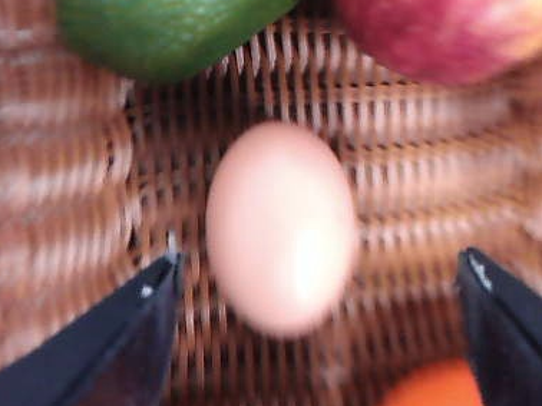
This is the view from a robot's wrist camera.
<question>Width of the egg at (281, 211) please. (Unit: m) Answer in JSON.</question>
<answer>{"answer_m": 0.042}</answer>
